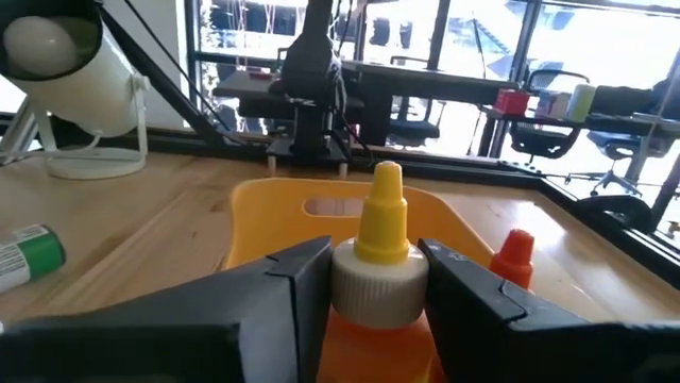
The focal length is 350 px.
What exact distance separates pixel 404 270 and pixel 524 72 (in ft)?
11.543

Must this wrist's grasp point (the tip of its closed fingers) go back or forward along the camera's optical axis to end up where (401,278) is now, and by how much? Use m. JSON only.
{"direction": "back", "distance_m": 0.025}

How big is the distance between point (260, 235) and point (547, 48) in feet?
11.641

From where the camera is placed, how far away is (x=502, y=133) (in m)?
2.915

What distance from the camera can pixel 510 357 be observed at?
0.057 meters

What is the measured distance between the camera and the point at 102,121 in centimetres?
40.7

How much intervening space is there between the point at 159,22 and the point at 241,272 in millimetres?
3410

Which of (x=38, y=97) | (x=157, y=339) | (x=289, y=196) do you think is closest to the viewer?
(x=157, y=339)

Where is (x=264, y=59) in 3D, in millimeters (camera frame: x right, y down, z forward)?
(-766, -1217, 3168)

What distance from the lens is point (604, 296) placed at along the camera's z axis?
11.47 inches

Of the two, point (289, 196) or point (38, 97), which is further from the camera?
point (38, 97)

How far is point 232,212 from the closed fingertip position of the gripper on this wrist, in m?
0.137

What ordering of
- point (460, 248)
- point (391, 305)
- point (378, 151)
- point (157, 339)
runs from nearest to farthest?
point (157, 339)
point (391, 305)
point (460, 248)
point (378, 151)

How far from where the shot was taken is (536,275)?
31.2 centimetres

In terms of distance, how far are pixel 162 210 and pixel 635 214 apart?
0.554 meters

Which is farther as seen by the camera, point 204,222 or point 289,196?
point 204,222

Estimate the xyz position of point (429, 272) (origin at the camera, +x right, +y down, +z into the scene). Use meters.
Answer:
(0.022, 0.021, 0.091)

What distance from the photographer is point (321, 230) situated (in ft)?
0.824

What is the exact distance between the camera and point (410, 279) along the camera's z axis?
85 mm

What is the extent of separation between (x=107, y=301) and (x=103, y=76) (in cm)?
25.6

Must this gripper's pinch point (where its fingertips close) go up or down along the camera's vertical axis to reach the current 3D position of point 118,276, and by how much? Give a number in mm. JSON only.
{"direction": "down", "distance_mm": 44}

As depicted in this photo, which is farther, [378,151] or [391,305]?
[378,151]

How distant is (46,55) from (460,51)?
10.584 feet

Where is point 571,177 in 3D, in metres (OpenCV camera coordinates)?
(2.156, -0.138, 3.305)

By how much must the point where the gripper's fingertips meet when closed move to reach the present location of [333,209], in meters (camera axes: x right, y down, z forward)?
(-0.021, -0.006, 0.147)

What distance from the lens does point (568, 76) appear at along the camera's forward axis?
103.20 inches

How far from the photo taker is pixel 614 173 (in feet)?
10.555
